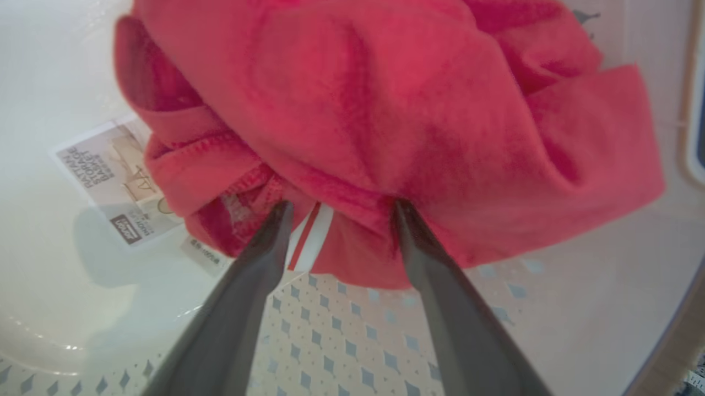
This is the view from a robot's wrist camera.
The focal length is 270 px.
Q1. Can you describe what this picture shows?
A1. Two dark gripper fingers reach toward a crumpled red cloth item with a white stripe detail, lying on a pale surface with a diamond pattern and printed labels.

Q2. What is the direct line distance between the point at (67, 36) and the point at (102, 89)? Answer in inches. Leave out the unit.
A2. 1.0

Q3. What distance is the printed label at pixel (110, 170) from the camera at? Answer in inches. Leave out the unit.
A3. 5.4

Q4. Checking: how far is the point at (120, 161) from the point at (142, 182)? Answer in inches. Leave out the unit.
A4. 0.6

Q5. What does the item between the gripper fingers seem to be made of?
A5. Soft fabric

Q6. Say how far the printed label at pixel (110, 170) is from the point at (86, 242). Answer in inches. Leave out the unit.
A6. 1.8

